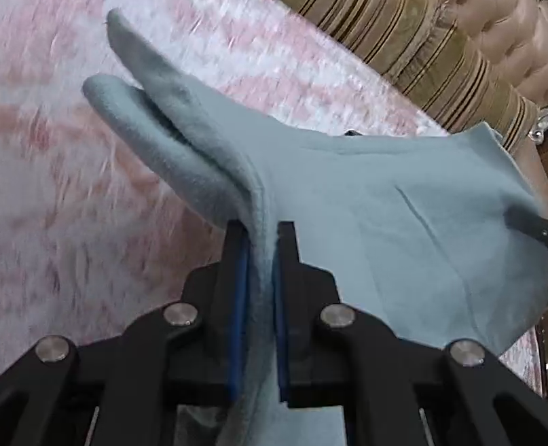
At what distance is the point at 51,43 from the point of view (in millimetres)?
259

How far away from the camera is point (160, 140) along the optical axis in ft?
0.437

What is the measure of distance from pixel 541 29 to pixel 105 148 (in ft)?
4.365

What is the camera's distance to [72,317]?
0.223 m

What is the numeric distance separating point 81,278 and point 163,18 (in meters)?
0.244

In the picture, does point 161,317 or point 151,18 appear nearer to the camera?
point 161,317

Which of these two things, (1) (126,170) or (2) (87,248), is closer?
(2) (87,248)

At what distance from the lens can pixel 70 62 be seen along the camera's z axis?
0.266 metres

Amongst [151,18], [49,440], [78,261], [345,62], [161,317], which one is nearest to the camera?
[49,440]

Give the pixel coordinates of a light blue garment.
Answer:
(394, 221)

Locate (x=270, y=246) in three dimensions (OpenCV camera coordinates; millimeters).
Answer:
(-1, 7, 117)

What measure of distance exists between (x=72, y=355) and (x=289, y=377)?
0.134 feet

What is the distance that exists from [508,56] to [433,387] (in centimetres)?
124.7

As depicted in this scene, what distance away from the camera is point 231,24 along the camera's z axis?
398 mm

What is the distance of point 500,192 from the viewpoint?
31.1 cm

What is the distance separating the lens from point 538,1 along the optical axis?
1030 millimetres

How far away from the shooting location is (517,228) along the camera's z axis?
0.320m

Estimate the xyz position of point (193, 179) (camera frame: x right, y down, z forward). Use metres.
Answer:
(-0.025, -0.013, 0.129)
